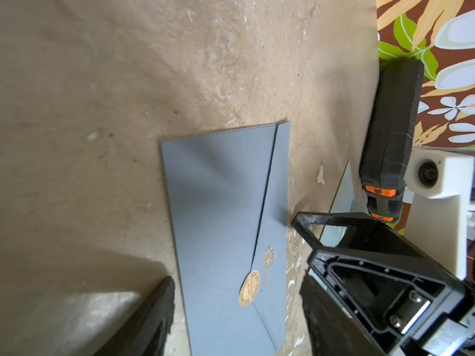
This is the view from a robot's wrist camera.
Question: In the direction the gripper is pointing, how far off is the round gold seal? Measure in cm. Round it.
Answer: 4 centimeters

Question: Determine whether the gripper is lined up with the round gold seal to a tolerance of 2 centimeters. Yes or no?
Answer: No

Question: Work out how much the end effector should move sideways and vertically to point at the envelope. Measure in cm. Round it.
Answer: Left by 1 centimeter; up by 4 centimeters

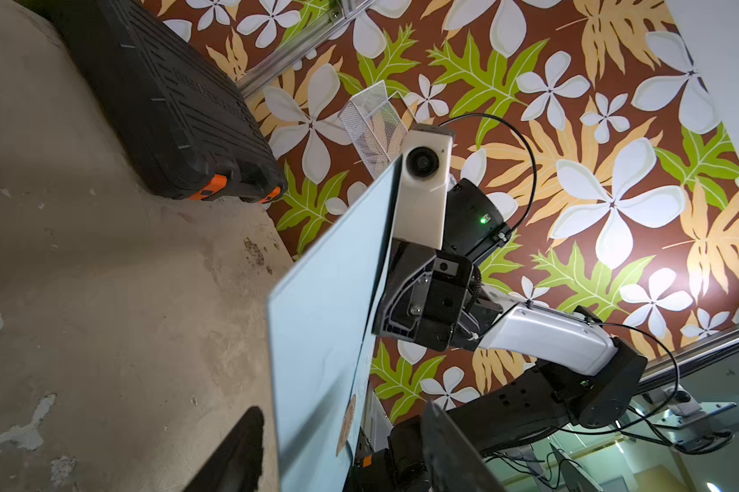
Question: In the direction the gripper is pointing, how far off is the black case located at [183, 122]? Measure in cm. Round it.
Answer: 34 centimeters

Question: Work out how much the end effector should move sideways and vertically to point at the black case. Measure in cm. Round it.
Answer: Left by 21 centimeters; up by 6 centimeters

